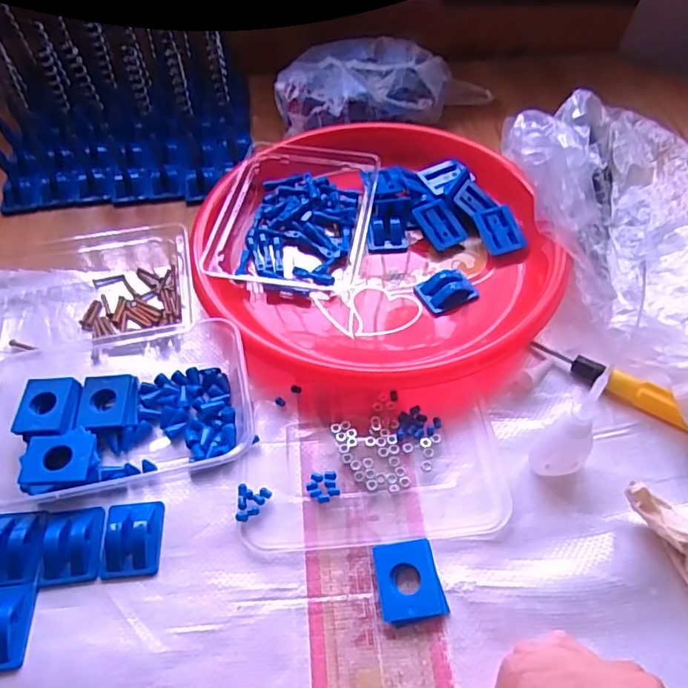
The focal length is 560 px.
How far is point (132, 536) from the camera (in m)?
0.33
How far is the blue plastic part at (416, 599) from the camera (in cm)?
32.2
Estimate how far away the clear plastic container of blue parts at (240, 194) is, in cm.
49.1
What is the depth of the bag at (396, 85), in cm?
59.9
